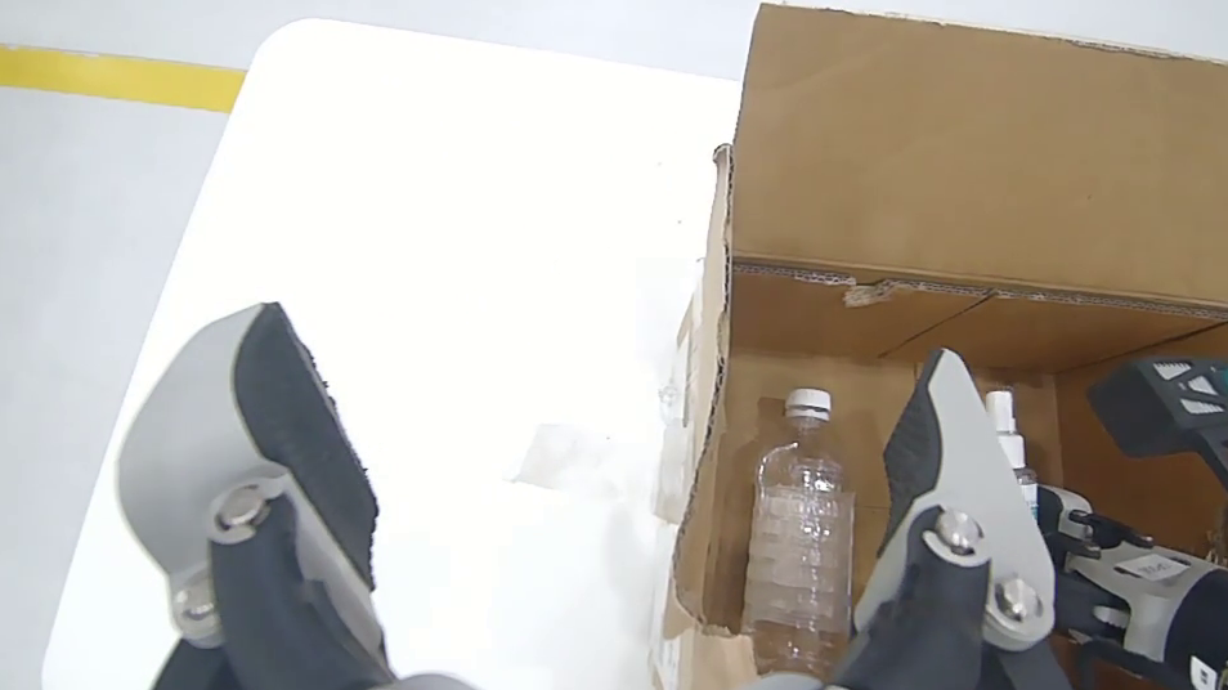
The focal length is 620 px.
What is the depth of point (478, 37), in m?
1.237
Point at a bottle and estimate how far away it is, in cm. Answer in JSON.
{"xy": [798, 581], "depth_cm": 38.2}
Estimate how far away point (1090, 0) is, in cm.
130.7
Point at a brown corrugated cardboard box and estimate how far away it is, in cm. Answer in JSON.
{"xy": [1044, 207], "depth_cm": 29.4}
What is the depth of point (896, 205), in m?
0.299
